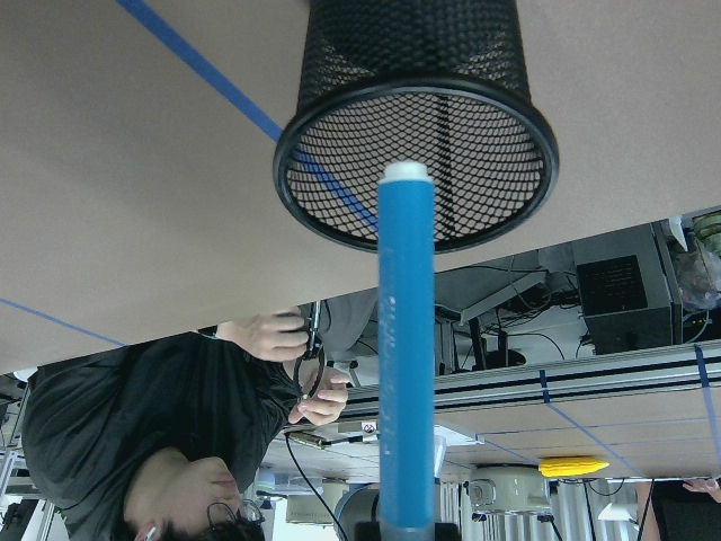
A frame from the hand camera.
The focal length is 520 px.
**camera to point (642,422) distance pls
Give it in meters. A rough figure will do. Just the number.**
1.01

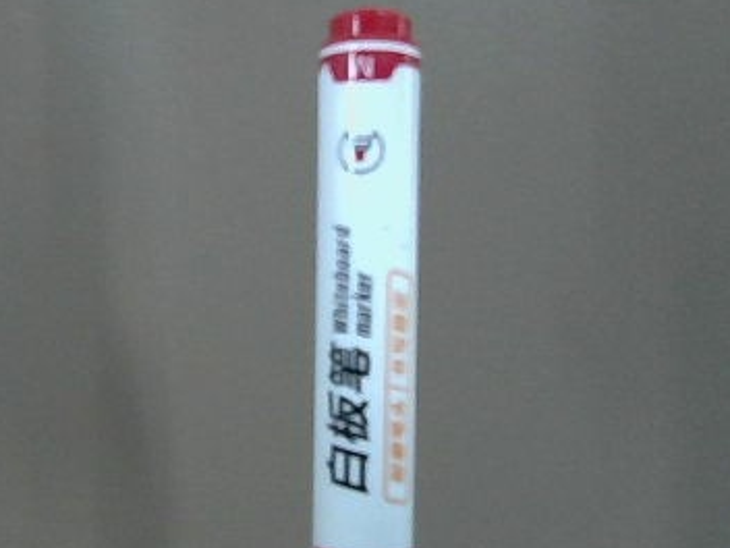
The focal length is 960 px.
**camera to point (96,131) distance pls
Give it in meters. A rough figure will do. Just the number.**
0.23

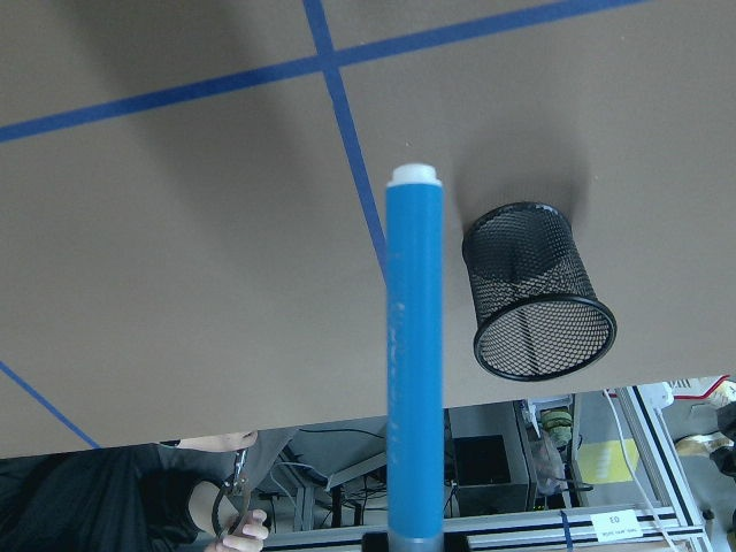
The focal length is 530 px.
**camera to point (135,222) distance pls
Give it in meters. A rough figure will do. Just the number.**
0.40

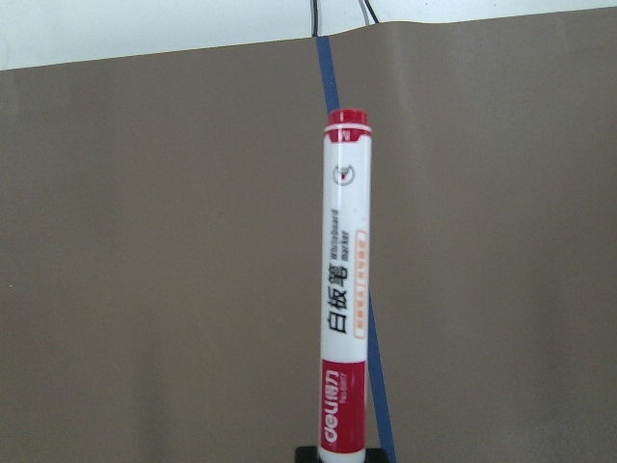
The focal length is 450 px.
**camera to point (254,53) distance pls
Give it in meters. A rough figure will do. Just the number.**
0.33

